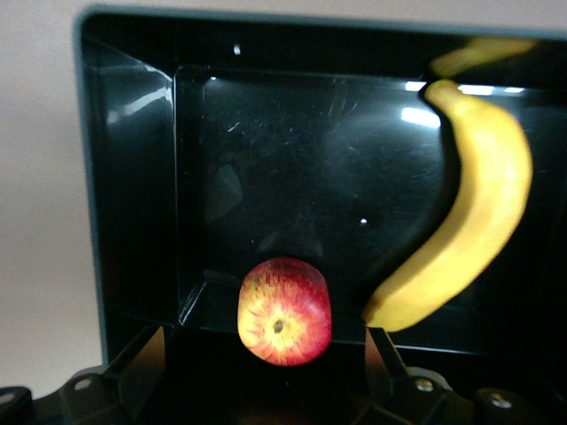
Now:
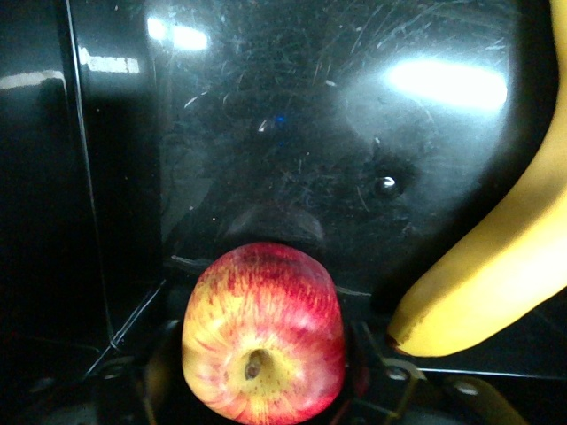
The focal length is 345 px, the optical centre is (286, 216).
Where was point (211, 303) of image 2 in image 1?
[256, 290]
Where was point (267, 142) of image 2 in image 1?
[288, 195]
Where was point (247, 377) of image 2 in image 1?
[275, 332]
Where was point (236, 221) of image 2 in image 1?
[266, 243]
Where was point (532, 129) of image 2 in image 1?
[450, 192]
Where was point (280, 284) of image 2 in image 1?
[295, 281]
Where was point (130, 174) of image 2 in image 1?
[202, 212]
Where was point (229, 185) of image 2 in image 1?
[263, 220]
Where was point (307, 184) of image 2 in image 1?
[312, 221]
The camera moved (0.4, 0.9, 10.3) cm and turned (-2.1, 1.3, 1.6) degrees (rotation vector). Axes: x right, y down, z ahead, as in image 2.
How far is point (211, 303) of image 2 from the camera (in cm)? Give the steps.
In image 1: (256, 290)
Lens distortion: small
Without the rotation = (256, 290) rotated by (2.1, -1.3, -1.6) degrees = (250, 278)
Disparity in x = 250 - 211 = 39 px
Pixels from centre = 250 - 286 = -36 px
Depth = (focal length * move right - pixels from centre * move ahead) / disparity = (345 * 0.4 - (-36) * 10.3) / 39 = (138 - (-370.8)) / 39 = 508.8 / 39 = 13.0 cm
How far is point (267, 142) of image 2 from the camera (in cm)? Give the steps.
In image 1: (288, 195)
Lens distortion: small
Without the rotation = (288, 195) rotated by (2.1, -1.3, -1.6) degrees = (279, 182)
Disparity in y = 182 - 142 = 40 px
Pixels from centre = 182 - 216 = -34 px
Depth = (focal length * move down - pixels from centre * move ahead) / disparity = (345 * 0.9 - (-34) * 10.3) / 40 = (310.5 - (-350.2)) / 40 = 660.7 / 40 = 16.5 cm
